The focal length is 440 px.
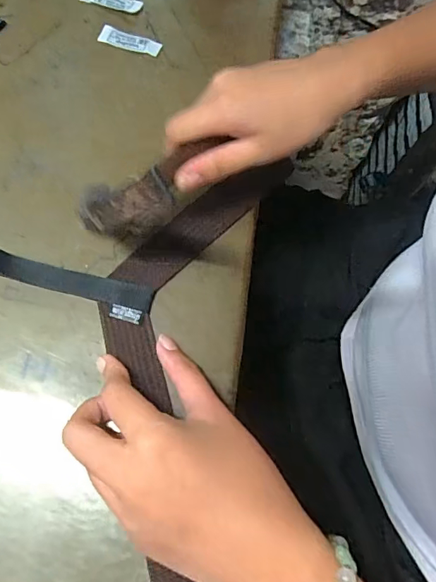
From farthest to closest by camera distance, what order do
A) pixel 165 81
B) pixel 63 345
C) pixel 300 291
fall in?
1. pixel 300 291
2. pixel 165 81
3. pixel 63 345

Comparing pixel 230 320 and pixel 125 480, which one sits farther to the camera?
pixel 230 320

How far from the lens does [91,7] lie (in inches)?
15.67

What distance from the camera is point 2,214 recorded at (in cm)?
32.5

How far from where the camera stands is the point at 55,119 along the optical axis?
36.0 cm

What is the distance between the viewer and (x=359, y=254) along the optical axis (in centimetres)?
48.1

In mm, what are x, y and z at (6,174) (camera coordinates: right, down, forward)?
(-175, -96, 337)

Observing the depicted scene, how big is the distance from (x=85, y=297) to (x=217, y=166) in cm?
12.9

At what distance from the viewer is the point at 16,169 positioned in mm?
340

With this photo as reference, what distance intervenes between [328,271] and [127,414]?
293mm

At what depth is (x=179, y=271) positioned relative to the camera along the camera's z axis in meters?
0.325

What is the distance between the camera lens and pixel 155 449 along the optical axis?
23.3 cm

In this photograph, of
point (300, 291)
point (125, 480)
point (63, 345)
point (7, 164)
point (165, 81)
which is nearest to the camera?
point (125, 480)

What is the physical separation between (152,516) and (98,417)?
6.2 cm

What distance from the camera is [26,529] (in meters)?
0.269

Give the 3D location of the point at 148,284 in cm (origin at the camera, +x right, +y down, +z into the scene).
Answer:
(-5.0, -0.7, 31.8)

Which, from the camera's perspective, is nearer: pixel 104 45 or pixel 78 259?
pixel 78 259

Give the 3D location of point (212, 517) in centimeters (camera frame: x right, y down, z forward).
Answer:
(-0.5, 9.8, 23.3)

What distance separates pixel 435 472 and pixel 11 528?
0.253 meters

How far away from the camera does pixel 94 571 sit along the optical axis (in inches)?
10.59

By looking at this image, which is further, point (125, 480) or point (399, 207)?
point (399, 207)

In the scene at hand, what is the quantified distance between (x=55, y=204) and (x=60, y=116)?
0.092 m

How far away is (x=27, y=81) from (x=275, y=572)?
0.395 meters
